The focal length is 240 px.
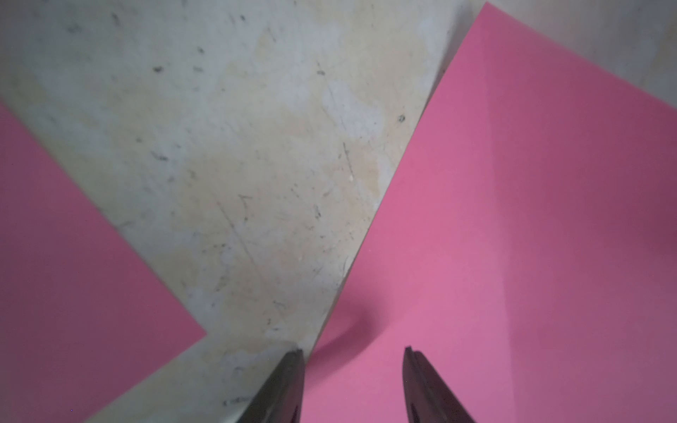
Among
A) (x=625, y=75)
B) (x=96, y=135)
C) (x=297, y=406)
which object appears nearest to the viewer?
(x=96, y=135)

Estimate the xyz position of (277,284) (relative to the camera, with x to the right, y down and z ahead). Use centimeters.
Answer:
(-2.4, 2.2, 8.6)

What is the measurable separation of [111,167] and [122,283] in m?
0.03

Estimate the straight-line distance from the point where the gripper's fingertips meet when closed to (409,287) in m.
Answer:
0.04

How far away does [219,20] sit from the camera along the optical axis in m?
0.07

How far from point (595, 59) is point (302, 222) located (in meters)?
0.18

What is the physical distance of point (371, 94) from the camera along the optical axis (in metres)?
0.09

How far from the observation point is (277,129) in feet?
0.26

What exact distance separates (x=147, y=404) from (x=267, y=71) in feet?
0.35

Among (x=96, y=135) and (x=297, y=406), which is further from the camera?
(x=297, y=406)

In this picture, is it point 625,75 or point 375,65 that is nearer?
point 375,65

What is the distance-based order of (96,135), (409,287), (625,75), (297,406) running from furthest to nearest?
(625,75)
(409,287)
(297,406)
(96,135)

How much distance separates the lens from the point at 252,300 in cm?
8.3

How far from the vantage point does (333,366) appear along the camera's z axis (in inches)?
3.94

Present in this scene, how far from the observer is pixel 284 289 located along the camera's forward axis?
8.7 cm

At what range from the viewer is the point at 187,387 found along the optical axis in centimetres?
7.9

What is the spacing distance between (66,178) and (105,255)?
0.066 ft

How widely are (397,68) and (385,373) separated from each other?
0.402 ft

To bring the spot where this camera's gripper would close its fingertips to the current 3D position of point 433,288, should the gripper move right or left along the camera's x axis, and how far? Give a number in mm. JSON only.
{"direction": "right", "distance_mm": 41}

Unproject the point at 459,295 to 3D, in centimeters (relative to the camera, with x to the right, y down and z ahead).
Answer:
(5.6, 3.4, 11.6)

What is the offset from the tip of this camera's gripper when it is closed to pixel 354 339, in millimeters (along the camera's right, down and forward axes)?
(4, -3, 6)

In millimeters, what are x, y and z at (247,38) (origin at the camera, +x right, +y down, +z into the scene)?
(-29, -51, 70)

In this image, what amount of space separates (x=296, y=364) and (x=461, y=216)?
0.09 m

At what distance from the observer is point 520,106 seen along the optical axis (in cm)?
11.4

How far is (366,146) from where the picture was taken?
3.56 inches

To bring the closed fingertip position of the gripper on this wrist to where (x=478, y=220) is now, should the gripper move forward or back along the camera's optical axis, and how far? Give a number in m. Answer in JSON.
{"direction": "forward", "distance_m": 0.019}

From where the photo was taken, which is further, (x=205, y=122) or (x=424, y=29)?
(x=424, y=29)
